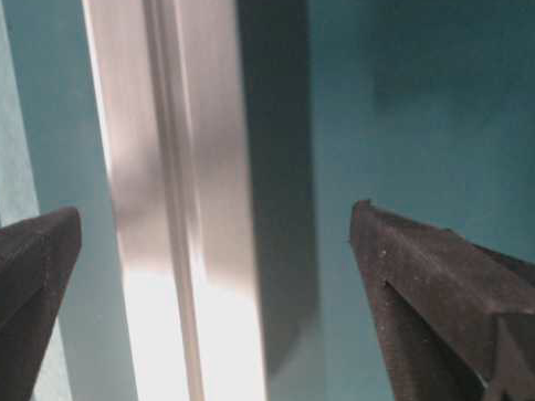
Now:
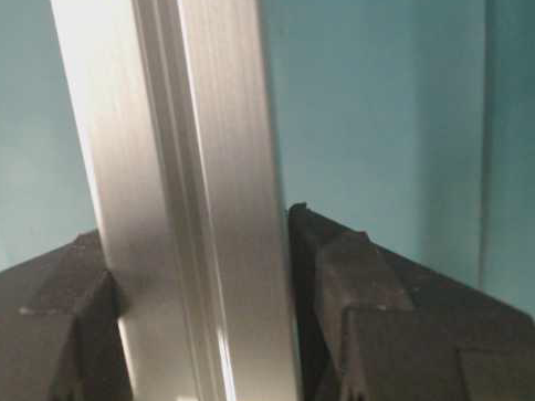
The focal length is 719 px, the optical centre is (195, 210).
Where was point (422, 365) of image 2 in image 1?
out of view
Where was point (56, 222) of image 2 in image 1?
out of view
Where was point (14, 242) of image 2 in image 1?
out of view
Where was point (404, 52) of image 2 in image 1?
[494, 178]
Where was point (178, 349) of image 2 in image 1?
out of view
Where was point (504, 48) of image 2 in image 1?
out of view
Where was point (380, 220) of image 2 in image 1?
out of view
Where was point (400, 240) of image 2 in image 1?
out of view
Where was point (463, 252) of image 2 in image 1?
out of view
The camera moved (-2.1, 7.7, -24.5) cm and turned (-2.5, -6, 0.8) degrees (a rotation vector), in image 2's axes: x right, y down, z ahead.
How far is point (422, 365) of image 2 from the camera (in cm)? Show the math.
Same point in image 1: out of view, so can't triangulate
Depth by eye ≈ 8.0 cm
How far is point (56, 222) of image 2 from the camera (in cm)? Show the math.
Same point in image 1: out of view, so can't triangulate
Depth by eye ≈ 49.4 cm
